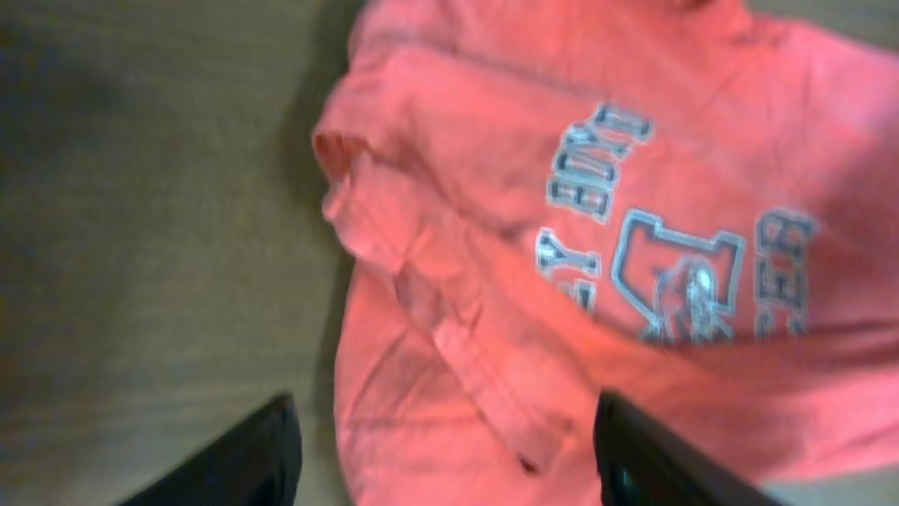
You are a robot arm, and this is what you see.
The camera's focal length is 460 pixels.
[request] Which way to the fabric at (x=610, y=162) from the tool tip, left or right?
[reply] right
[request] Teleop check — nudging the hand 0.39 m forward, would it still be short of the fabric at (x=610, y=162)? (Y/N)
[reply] N
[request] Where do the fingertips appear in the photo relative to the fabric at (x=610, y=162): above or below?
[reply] below
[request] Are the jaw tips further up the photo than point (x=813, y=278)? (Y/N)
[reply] N
